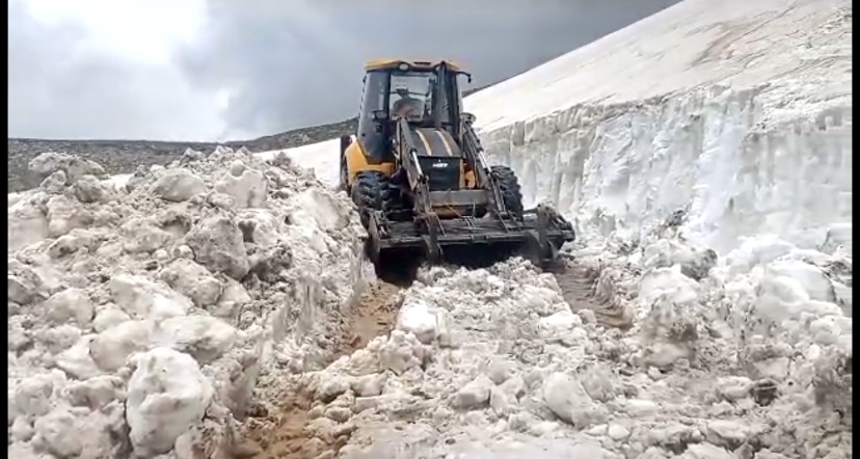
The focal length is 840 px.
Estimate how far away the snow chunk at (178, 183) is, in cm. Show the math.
Endpoints: (152, 186), (205, 186)
True size ~ 34.7 cm
Size in pixels = 205 - 152 = 53 px
Distance = focal length * true size / size in pixels = 840 * 34.7 / 53 = 550.0 cm
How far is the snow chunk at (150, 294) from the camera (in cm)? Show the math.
Endpoints: (108, 283), (188, 312)
True size ~ 40.3 cm
Size in pixels = sqrt((188 - 108)**2 + (312 - 283)**2) = 85 px
Distance = focal length * true size / size in pixels = 840 * 40.3 / 85 = 398.3 cm
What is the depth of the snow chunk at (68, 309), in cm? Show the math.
Endpoints: (42, 307), (94, 307)
True size ~ 23.0 cm
Size in pixels = 94 - 42 = 52 px
Distance = focal length * true size / size in pixels = 840 * 23.0 / 52 = 371.5 cm
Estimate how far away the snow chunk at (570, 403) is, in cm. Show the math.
Endpoints: (552, 374), (600, 422)
True size ~ 28.8 cm
Size in pixels = sqrt((600 - 552)**2 + (422 - 374)**2) = 68 px
Distance = focal length * true size / size in pixels = 840 * 28.8 / 68 = 355.8 cm
